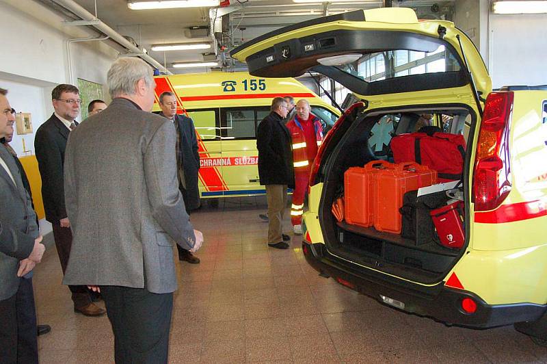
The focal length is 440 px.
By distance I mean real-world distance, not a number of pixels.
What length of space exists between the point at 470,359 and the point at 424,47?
1.87 meters

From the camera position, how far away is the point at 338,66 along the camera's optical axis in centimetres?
309

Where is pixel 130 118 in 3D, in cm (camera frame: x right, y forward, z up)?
(-59, 181, 26)

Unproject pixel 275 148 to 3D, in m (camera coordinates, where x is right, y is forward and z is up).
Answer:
(0.02, 5.16, 0.40)

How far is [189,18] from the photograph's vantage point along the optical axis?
10.5 meters

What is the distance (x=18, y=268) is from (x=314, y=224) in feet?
6.16

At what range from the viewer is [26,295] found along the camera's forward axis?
2.23 meters

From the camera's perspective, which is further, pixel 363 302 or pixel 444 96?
pixel 363 302

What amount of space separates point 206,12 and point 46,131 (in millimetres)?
7396

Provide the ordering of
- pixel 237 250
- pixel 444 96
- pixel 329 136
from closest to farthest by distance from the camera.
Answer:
1. pixel 444 96
2. pixel 329 136
3. pixel 237 250

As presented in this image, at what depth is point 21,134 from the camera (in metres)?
6.13

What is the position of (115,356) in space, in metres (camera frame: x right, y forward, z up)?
(-0.75, 2.10, -0.83)

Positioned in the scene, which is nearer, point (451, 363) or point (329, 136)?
point (451, 363)

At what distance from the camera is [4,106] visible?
6.84 ft

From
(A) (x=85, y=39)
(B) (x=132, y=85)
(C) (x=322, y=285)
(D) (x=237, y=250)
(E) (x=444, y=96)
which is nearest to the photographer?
(B) (x=132, y=85)

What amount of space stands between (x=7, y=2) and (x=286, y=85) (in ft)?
14.0

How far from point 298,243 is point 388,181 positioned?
252 cm

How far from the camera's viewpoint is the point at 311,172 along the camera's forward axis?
345cm

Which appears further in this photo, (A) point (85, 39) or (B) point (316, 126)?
(A) point (85, 39)

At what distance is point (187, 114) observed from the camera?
7641 millimetres

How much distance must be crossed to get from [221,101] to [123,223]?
6039 millimetres

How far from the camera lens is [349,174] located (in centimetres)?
332

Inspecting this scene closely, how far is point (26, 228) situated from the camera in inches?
84.3
